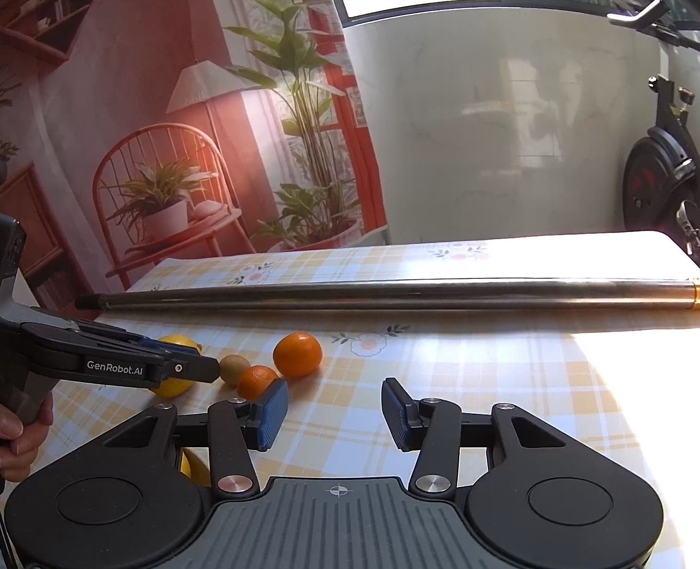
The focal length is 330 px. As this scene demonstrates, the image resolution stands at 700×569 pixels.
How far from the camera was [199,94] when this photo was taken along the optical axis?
776mm

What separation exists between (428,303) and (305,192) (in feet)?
2.77

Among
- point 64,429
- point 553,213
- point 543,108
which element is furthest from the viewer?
point 553,213

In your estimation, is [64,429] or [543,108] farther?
[543,108]

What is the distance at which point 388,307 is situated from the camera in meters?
0.31

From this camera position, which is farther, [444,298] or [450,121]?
[450,121]

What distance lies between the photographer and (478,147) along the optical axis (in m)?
1.17

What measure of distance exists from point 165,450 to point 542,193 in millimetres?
1450

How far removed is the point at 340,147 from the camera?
1047 millimetres

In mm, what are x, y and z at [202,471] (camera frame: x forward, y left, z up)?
(174, 93, -117)

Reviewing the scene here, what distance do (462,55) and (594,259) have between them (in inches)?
41.82

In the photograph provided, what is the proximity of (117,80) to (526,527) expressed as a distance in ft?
3.57

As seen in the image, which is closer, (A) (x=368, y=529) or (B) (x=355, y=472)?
(A) (x=368, y=529)

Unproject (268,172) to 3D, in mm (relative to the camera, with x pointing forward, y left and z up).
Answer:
(974, 244, 346)

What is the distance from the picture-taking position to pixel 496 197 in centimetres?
125.3

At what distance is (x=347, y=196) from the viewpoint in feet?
3.68

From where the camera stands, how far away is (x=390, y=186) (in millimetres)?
1329

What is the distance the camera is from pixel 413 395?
0.750ft

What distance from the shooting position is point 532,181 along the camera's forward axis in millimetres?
1166

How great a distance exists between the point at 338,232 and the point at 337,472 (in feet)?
3.31

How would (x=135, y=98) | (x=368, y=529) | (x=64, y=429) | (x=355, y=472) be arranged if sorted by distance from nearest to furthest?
(x=368, y=529) → (x=355, y=472) → (x=64, y=429) → (x=135, y=98)

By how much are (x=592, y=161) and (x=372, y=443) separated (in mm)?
1397

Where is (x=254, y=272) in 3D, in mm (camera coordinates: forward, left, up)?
(467, 136, 18)
